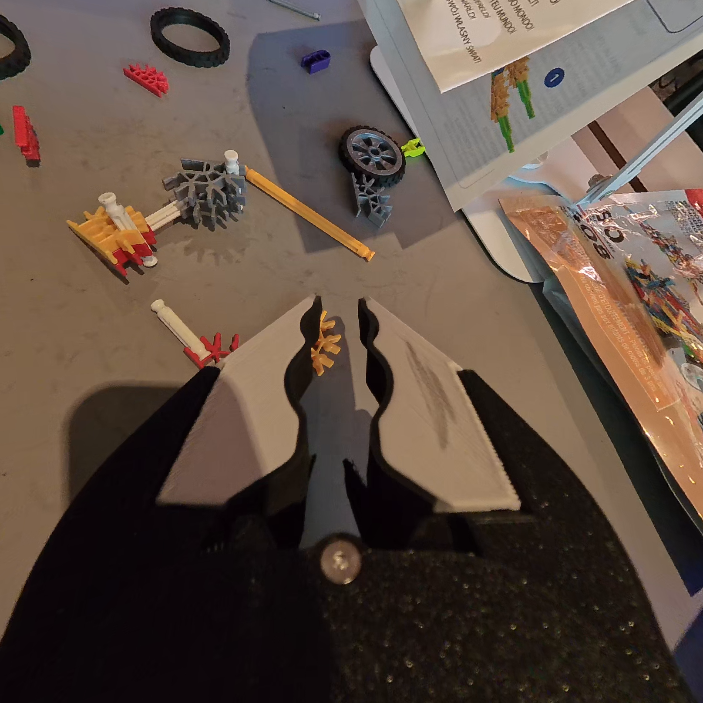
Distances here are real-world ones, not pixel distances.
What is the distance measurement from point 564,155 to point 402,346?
0.974 ft

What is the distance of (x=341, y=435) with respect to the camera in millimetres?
160

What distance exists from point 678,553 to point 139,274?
1.011ft

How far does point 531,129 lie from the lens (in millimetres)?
145

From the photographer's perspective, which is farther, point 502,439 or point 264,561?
point 502,439

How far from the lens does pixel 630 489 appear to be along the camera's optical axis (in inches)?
7.89

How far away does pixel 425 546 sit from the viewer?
58 mm

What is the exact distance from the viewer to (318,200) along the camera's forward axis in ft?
0.659

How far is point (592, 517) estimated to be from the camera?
0.064 m

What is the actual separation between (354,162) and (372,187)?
0.018 meters

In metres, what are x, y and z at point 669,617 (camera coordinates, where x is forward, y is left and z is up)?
(0.181, -0.156, -0.129)

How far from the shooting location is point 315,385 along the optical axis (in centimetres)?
16.4

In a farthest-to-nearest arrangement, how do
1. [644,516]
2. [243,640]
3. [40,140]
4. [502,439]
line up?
[644,516], [40,140], [502,439], [243,640]

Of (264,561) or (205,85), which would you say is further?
(205,85)

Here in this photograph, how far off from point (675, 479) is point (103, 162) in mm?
326

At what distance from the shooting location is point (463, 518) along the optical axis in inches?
2.52

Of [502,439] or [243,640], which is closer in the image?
[243,640]

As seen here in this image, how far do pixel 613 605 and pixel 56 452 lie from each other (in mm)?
160

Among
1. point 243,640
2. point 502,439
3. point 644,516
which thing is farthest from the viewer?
point 644,516

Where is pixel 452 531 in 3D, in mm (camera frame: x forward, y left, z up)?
(65, -18, -32)

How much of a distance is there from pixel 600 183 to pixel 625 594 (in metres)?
0.284

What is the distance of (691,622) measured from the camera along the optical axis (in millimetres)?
184

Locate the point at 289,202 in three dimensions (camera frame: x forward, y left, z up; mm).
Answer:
(188, 34, 82)
